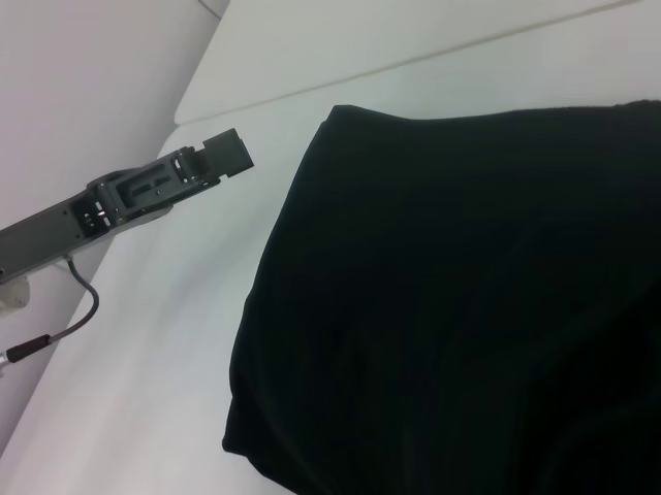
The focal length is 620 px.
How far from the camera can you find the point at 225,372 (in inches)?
17.46

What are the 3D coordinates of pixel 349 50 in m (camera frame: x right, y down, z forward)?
(0.011, -0.172, 0.538)

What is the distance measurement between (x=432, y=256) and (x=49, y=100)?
57.7cm

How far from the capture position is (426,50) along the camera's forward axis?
456 millimetres

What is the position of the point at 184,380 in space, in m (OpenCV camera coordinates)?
(-0.116, 0.099, 0.478)

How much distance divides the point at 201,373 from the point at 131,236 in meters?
0.287

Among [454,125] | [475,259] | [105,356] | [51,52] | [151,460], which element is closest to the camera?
[475,259]

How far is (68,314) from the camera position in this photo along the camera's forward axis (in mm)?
766

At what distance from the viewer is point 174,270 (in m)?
0.583

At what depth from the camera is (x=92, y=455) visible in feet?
1.732

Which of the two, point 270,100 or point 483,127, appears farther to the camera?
point 270,100

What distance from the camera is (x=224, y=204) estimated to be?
0.569m

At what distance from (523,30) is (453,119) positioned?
74mm

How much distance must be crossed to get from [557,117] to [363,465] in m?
0.203

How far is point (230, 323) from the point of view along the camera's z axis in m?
0.469

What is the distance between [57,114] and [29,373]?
0.303 meters

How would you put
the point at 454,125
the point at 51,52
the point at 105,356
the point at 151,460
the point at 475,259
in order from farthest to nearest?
the point at 51,52 > the point at 105,356 > the point at 151,460 > the point at 454,125 > the point at 475,259

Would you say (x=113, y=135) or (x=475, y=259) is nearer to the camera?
(x=475, y=259)

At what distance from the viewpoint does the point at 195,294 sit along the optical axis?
0.529 m

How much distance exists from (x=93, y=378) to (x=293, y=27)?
0.401 metres

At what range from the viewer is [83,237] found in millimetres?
377

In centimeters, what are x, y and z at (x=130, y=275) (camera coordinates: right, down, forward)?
(-21.2, 2.7, 64.9)

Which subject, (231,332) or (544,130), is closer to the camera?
(544,130)
